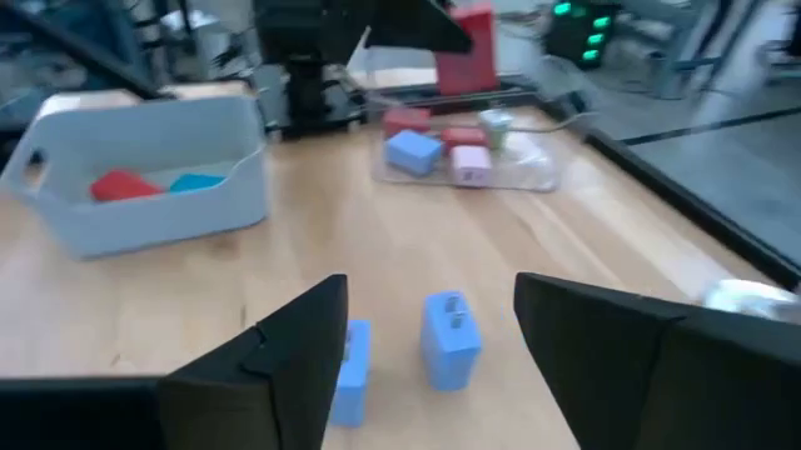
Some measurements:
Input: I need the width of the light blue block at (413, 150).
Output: 0.065 m.
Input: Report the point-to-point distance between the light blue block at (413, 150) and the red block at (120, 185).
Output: 0.303 m.
